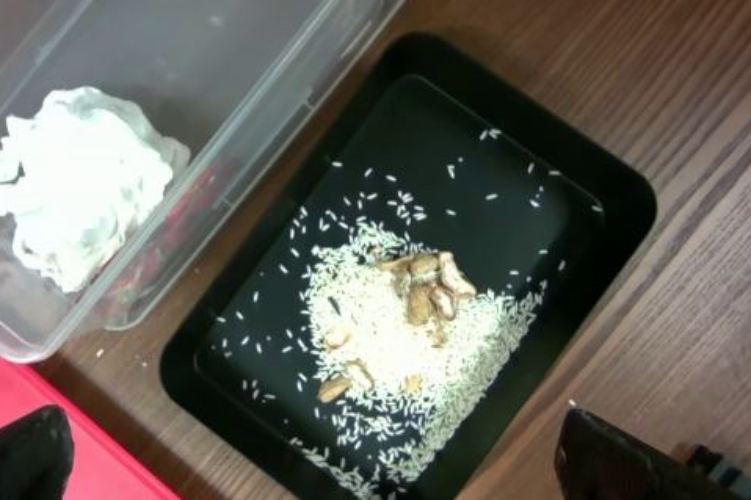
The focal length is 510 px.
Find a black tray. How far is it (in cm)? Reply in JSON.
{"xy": [431, 99], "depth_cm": 33.7}
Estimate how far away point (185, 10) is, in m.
0.350
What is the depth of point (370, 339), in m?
0.328
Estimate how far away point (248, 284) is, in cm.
33.8
